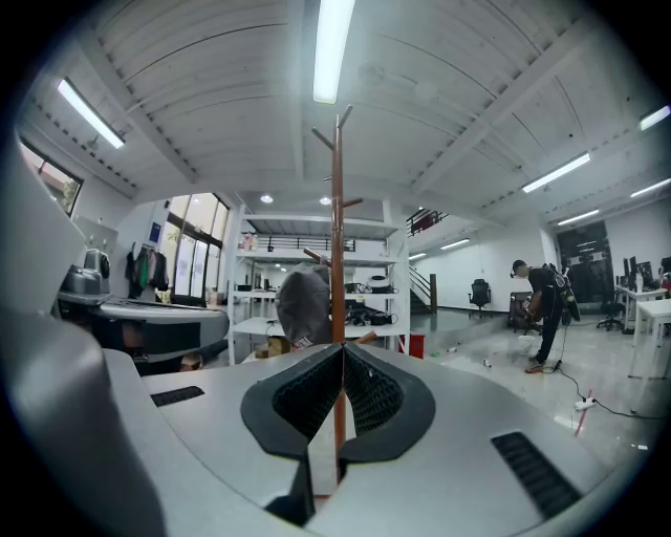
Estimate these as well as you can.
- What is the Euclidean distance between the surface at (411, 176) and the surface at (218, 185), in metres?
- 3.19 m
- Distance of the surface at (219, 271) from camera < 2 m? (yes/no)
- no
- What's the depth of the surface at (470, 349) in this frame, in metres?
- 2.11 m
